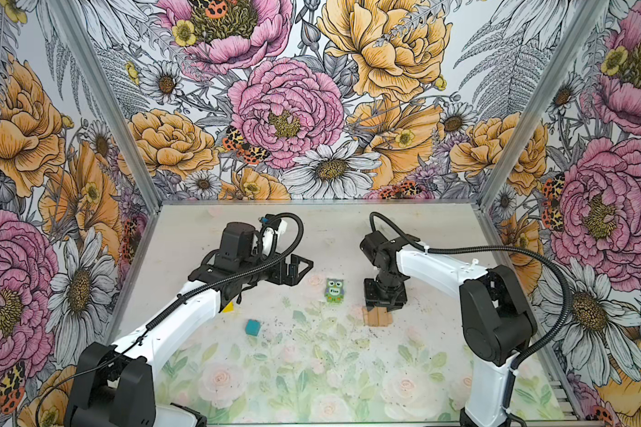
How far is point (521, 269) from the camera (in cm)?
108.3
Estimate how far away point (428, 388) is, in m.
0.846
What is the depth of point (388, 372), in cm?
86.2
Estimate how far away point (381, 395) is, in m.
0.827
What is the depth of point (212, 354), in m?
0.894
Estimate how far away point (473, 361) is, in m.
0.598
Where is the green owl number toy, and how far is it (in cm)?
(333, 289), 99.6 cm
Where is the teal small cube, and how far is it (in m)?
(252, 326), 0.941 m
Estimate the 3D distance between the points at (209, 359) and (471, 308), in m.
0.648
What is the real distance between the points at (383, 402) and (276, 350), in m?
0.289
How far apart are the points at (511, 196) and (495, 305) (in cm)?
70.6
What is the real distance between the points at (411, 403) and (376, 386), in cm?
8.8
